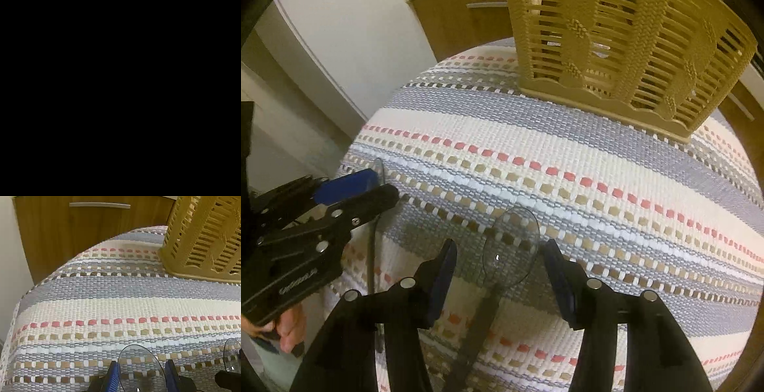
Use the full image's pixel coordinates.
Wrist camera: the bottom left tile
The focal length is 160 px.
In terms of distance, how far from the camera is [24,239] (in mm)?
389

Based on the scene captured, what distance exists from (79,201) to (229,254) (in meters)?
0.329

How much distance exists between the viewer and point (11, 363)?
12.4 centimetres

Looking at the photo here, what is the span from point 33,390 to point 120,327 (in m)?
0.106

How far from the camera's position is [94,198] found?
32.8 cm

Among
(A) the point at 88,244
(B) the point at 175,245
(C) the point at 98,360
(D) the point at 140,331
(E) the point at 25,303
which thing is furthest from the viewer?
(A) the point at 88,244

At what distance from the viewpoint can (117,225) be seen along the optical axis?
391 millimetres

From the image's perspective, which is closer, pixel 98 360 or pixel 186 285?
pixel 98 360

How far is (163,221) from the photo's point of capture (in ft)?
1.246

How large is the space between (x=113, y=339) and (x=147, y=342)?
0.108ft

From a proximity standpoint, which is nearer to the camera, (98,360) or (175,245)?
(98,360)

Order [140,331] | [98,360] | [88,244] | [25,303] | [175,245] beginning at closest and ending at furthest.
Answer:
[98,360], [140,331], [25,303], [175,245], [88,244]

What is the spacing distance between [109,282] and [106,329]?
0.211ft

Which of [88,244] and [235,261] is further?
[88,244]

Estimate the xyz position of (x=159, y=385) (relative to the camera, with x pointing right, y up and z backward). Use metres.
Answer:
(0.033, -0.080, -0.123)

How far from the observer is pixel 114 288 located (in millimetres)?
192

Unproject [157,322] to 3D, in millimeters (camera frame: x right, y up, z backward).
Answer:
(40, -30, -166)

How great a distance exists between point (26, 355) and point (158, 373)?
12.9 cm

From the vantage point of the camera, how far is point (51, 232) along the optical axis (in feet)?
1.275

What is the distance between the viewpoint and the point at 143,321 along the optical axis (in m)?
0.166

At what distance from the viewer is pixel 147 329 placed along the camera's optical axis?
16.0 centimetres

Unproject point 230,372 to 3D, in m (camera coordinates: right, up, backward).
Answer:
(0.098, -0.067, -0.106)

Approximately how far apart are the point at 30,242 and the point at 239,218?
1.564 ft
